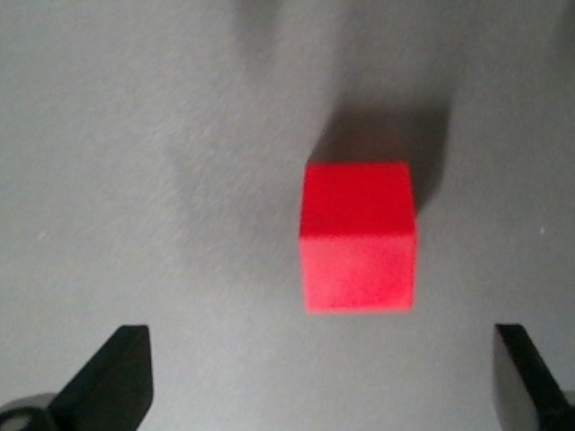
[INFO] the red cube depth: 166mm
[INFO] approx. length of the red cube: 47mm
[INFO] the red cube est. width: 33mm
